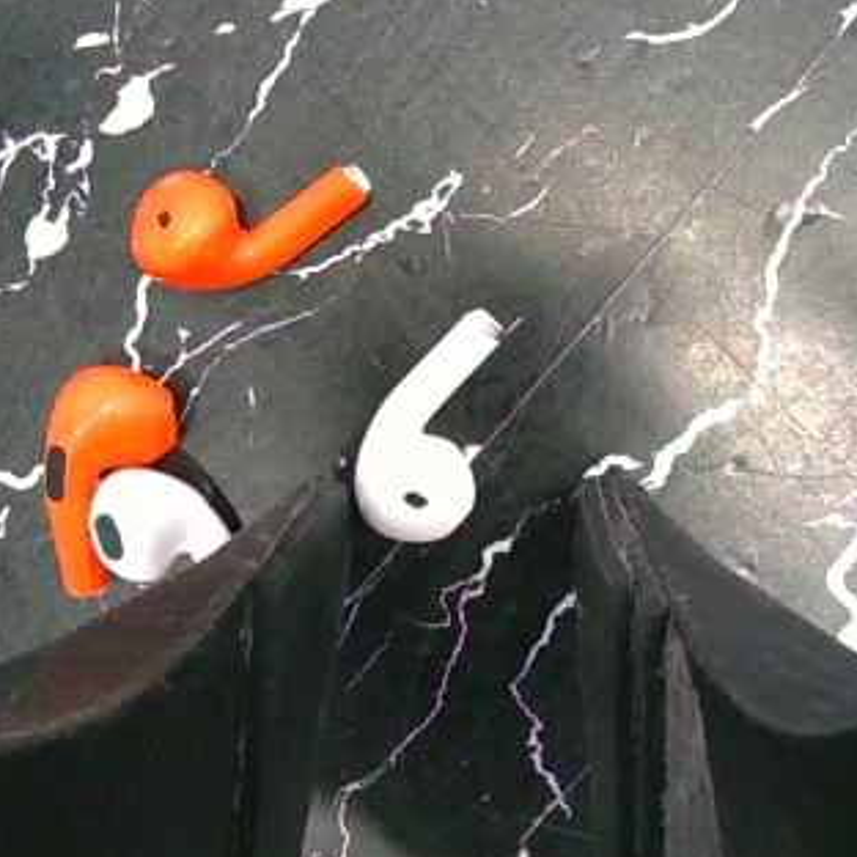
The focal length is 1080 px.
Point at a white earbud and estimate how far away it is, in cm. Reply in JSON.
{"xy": [416, 476], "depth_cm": 14.4}
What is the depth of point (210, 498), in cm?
15.5
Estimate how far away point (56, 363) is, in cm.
15.6
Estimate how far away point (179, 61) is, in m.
0.153
